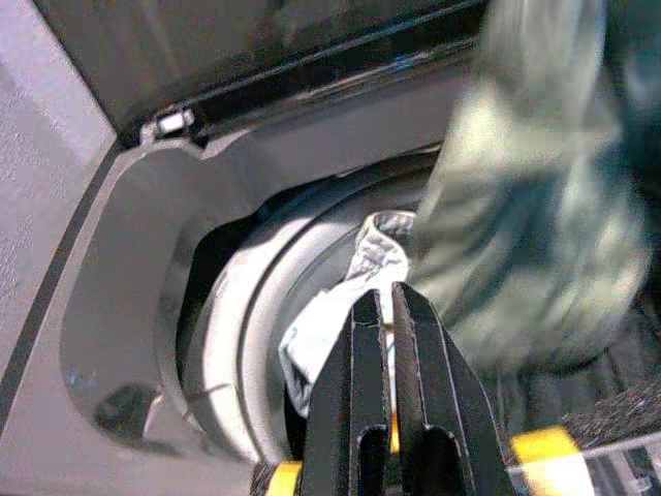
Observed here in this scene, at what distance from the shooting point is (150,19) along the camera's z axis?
0.310m

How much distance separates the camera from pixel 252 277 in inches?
15.27

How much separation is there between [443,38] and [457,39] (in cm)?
1.0

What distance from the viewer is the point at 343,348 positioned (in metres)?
0.087

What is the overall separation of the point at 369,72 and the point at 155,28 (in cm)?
16.5

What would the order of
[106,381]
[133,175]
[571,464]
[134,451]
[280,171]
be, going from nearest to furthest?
[571,464]
[134,451]
[106,381]
[133,175]
[280,171]

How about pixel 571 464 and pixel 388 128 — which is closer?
pixel 571 464

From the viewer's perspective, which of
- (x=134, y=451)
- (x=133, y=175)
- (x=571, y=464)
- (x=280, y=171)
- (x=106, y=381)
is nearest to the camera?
(x=571, y=464)

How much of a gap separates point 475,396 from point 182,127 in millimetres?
329

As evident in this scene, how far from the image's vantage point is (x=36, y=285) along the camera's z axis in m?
0.247

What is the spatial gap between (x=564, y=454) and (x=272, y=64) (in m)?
0.325

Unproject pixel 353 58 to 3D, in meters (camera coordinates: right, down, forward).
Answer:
(0.016, -0.147, 0.326)

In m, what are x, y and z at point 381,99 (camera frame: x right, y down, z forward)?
(0.039, -0.118, 0.338)

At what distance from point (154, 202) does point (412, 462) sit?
301 mm

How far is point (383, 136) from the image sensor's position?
35.9 centimetres

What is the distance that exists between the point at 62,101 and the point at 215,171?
11.6 cm

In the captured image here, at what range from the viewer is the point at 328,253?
45.2 cm

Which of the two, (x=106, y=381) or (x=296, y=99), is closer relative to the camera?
(x=106, y=381)

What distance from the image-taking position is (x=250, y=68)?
1.140 ft

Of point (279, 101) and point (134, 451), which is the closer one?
point (134, 451)

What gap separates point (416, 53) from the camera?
0.326 meters

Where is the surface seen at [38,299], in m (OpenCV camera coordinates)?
(-0.170, 0.030, 0.242)

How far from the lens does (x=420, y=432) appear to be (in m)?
0.067
